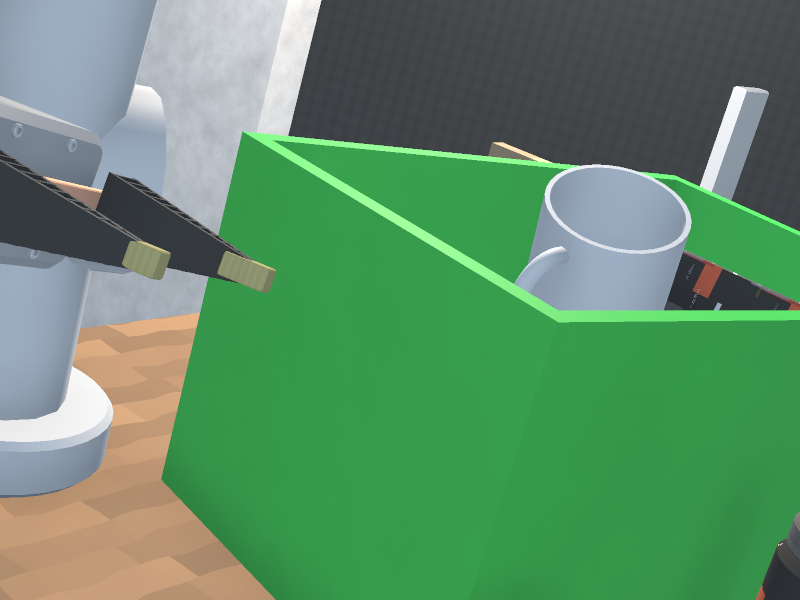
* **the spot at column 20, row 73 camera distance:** 67.9 cm
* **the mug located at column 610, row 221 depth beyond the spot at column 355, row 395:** 14.4 cm
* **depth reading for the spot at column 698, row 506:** 69.1 cm
